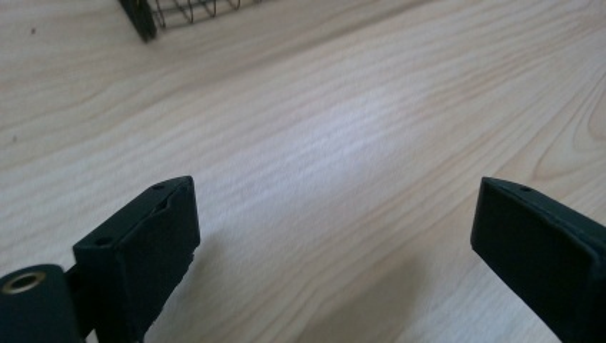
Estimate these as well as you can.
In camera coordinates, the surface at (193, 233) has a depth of 9 centimeters.
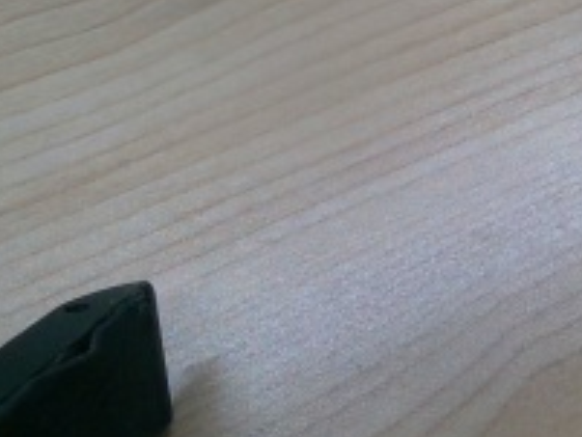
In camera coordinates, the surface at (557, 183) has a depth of 11 centimeters.
